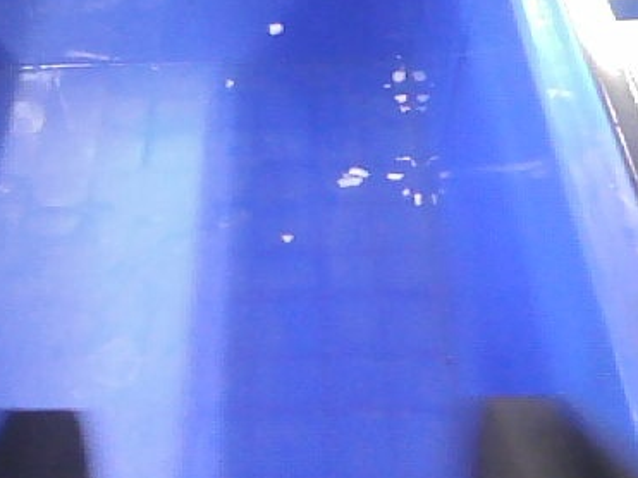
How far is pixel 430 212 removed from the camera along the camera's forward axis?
17.87 inches

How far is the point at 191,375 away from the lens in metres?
0.39

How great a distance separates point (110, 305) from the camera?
0.41 m

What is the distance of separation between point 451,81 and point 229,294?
0.498 feet

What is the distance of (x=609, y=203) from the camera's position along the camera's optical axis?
23.5 cm

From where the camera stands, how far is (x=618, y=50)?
562 millimetres

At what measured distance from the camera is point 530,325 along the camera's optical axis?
0.29 m

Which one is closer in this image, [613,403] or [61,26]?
[613,403]

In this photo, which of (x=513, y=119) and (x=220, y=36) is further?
(x=220, y=36)

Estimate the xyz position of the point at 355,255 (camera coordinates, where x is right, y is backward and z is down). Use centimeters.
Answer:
(1.8, -43.6, 0.8)

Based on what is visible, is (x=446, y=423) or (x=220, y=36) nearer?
(x=446, y=423)

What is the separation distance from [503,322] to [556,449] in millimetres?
235

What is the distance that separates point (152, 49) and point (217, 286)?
0.18 m

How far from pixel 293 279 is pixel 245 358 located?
0.05 meters

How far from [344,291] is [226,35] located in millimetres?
190

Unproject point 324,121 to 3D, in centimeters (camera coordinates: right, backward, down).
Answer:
(0.3, -49.9, -6.9)

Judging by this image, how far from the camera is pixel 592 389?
0.23 m

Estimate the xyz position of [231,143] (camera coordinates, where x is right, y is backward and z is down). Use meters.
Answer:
(-0.051, -0.487, -0.055)

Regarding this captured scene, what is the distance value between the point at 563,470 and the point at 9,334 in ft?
1.16

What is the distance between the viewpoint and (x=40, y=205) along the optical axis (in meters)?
0.46

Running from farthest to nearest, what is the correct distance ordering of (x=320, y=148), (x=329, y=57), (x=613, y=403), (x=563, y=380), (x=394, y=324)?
(x=329, y=57), (x=320, y=148), (x=394, y=324), (x=563, y=380), (x=613, y=403)

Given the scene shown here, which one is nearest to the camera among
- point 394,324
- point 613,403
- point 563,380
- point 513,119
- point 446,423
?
point 613,403

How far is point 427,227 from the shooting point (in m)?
0.45
